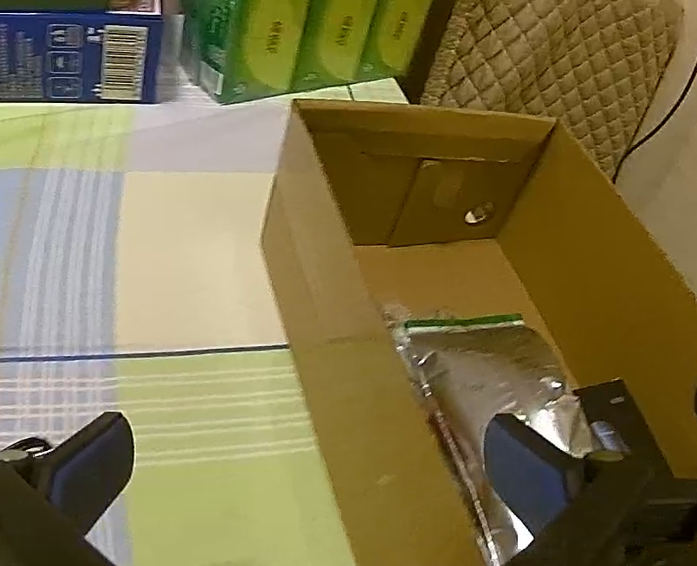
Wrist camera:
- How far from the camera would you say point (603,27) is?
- 78.6 centimeters
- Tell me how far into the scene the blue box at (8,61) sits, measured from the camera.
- 47.3 centimeters
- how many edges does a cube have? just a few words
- it has twelve edges
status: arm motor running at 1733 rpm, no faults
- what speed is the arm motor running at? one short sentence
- the arm motor is running at 1733 rpm.
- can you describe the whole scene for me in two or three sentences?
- an open cardboard box sits on a table with a checkered cloth in green, blue and cream, and inside it are a shiny silver pouch and a dark object. some green boxes and a blue box are at the back of the table, with a quilted tan surface behind them. two dark gripper fingers show at the bottom of the view.
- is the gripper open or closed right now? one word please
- open
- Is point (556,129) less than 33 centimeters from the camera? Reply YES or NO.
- NO
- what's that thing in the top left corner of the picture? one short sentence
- it's a blue box with a barcode on it.
